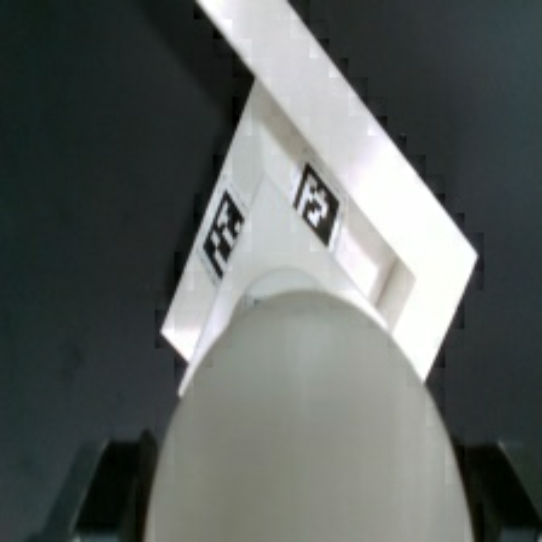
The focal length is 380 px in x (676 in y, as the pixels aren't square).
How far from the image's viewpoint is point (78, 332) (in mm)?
203

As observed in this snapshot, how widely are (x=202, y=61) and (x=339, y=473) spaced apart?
0.497 feet

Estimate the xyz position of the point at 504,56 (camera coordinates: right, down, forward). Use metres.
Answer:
(0.113, -0.058, 0.189)

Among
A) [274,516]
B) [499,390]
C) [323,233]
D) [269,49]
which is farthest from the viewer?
[499,390]

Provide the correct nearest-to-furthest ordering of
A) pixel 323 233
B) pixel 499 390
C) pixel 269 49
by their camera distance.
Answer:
pixel 269 49, pixel 323 233, pixel 499 390

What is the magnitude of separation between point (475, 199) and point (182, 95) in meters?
0.151

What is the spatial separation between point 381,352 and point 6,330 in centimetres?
20.9

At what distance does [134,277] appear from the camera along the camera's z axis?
199 mm

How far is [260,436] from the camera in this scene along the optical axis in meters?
0.066

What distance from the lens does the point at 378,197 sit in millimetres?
166

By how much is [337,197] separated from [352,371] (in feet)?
0.393

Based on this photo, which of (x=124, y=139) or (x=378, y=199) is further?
(x=124, y=139)

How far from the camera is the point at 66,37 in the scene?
18.5 cm

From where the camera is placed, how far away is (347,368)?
69mm

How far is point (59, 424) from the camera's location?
0.209m

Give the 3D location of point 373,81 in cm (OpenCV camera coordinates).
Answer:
(4.9, -5.2, 19.0)

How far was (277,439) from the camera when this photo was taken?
6.6 centimetres

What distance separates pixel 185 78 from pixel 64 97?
60 millimetres

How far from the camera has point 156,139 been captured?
0.628 ft

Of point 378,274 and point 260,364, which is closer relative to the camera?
point 260,364

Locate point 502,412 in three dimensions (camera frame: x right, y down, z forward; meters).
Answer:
(0.125, 0.045, 0.211)

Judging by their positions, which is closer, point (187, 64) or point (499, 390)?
point (187, 64)

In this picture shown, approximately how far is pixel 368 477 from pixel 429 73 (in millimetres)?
156
